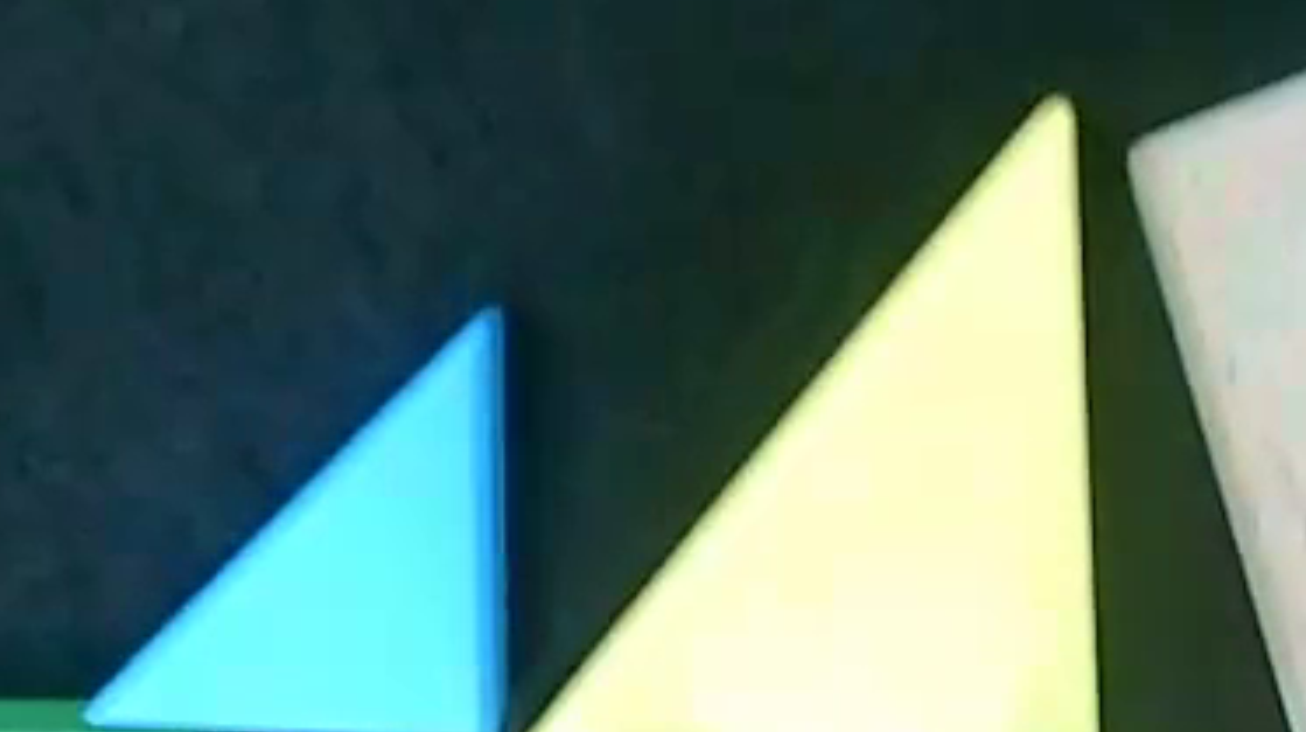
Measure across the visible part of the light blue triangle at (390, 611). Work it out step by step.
Physical span ~ 2.4 cm
Edges: (283, 504), (503, 724)
Span in the image = sqrt((503 - 283)**2 + (724 - 504)**2) = 311 px
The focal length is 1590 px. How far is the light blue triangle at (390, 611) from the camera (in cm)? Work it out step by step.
Distance from the camera = focal length * physical span / span in the image = 1590 * 2.4 / 311 = 12.3 cm
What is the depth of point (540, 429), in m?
0.124
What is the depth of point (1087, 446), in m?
0.121
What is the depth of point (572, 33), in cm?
11.4
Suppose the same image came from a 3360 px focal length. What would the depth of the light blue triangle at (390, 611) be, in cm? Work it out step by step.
Distance from the camera = focal length * physical span / span in the image = 3360 * 2.4 / 311 = 25.9 cm
